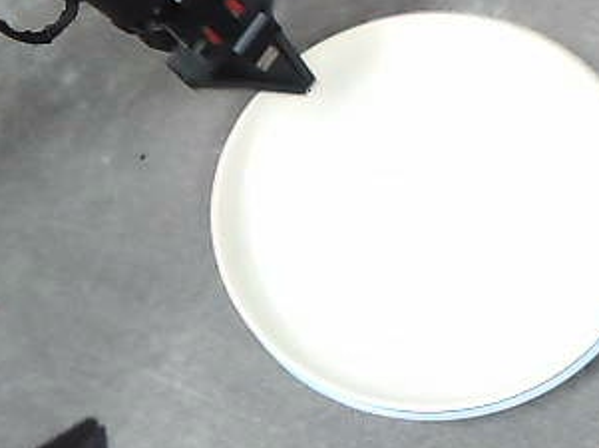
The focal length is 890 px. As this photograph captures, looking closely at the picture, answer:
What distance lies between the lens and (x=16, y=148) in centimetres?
51.8

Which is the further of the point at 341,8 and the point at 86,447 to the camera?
the point at 341,8

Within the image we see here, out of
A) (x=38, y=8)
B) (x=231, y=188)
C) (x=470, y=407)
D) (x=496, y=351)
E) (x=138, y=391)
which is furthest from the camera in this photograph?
(x=38, y=8)

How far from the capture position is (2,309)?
0.469 metres

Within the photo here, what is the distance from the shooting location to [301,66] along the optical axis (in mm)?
450

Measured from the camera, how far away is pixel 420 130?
46.4cm

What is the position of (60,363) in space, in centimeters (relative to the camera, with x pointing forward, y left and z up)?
(44.8, 11.7, -6.8)

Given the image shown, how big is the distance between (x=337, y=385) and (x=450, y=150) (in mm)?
141

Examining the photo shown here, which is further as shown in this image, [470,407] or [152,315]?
[152,315]

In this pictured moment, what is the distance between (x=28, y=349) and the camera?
1.494ft

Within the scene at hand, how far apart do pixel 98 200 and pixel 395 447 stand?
21.0cm

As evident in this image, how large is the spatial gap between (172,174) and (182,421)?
5.41 inches

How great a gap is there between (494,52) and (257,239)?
157mm

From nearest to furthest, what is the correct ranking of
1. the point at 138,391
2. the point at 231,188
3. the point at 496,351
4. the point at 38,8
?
the point at 496,351 < the point at 138,391 < the point at 231,188 < the point at 38,8

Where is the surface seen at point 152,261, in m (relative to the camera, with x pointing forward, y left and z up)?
(0.465, 0.075, -0.019)

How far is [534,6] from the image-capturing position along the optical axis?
0.500 metres

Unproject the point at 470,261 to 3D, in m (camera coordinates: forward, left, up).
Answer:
(0.430, -0.083, -0.018)

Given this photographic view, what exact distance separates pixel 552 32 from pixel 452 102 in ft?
0.254

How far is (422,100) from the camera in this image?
1.529 feet

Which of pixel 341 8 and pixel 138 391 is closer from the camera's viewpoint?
pixel 138 391

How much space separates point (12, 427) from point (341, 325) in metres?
0.164

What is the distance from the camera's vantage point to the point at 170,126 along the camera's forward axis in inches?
19.85

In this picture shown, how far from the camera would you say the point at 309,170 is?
463 mm
